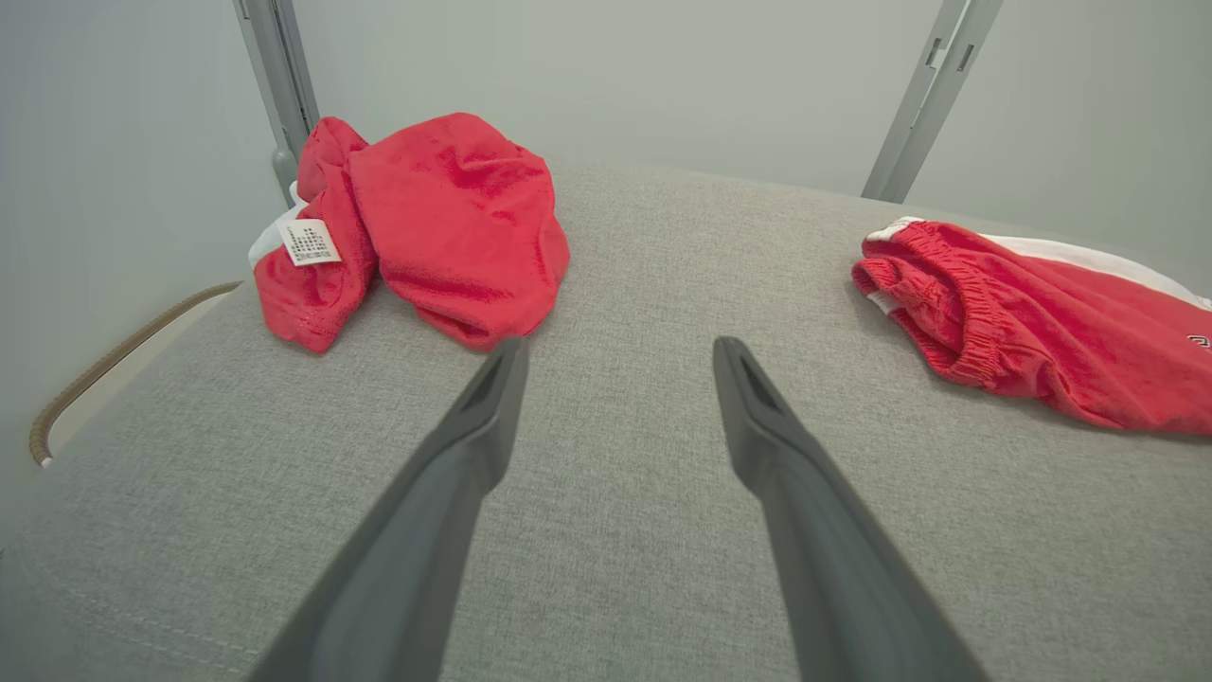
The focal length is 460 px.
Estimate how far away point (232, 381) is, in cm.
23.3
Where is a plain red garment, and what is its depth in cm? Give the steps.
Location: (452, 188)
Endpoints: (379, 262), (553, 203)
Size in the image = sqrt((553 - 379)^2 + (262 - 203)^2) = 184 px
Real size ≈ 11.4 cm
Depth = focal length * real size / size in the image = 460 * 11.4 / 184 = 28.5 cm
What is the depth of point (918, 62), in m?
0.647
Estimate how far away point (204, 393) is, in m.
0.227
